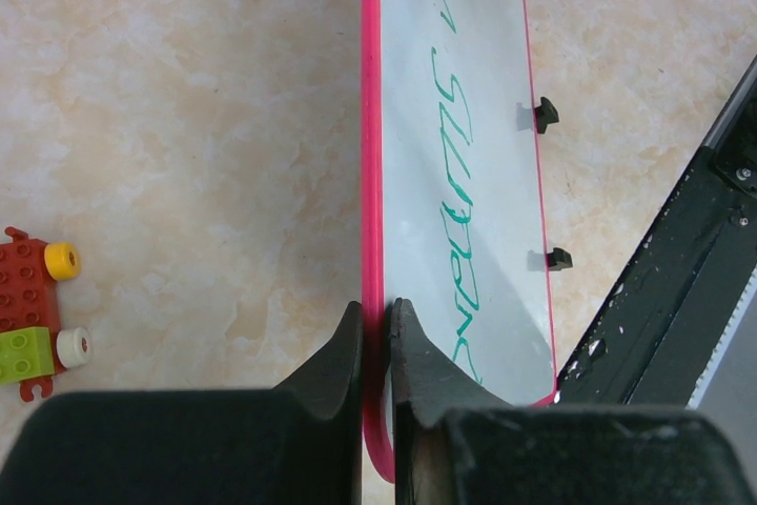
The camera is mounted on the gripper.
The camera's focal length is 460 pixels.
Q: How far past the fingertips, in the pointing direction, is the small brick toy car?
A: 2.2 inches
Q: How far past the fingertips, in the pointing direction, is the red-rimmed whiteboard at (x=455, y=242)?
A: 2.2 inches
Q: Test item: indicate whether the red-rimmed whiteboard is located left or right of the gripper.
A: right
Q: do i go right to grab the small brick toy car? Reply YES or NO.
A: NO
